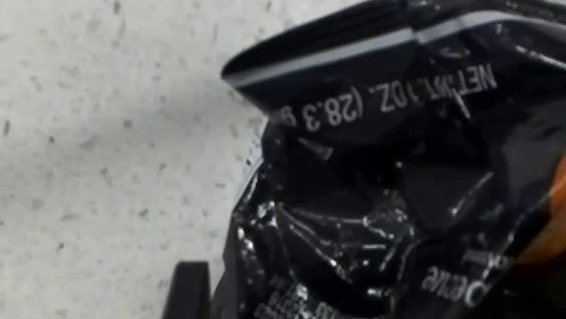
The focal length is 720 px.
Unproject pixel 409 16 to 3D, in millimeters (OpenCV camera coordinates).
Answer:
(27, -30, 156)

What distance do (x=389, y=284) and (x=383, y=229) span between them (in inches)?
0.51

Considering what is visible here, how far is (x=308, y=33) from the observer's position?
150mm

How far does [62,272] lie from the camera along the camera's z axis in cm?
18.6

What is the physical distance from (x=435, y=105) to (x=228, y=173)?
5.8 centimetres

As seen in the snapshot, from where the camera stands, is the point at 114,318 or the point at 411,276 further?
the point at 114,318

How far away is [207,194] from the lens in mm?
187

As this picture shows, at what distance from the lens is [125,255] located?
0.615 ft

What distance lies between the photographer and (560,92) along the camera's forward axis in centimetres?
14.3

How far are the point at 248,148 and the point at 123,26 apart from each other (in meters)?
0.043

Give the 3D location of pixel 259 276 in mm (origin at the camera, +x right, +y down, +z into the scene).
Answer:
(-6, 29, 176)

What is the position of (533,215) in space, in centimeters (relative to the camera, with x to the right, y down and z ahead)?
(4.6, 1.0, 13.5)

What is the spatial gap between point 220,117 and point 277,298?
47 mm

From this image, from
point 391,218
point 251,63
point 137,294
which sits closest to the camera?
point 251,63

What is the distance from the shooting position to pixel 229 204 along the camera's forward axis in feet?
0.617

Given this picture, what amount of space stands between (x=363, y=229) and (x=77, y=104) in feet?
0.248

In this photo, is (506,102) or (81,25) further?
(81,25)

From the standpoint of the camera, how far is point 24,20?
170 millimetres

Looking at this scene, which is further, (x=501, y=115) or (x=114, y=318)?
(x=114, y=318)

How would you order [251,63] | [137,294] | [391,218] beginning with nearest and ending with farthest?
1. [251,63]
2. [391,218]
3. [137,294]

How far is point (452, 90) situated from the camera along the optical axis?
158 millimetres

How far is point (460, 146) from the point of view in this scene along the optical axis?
6.16 inches

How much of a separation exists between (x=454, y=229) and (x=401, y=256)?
0.016 m
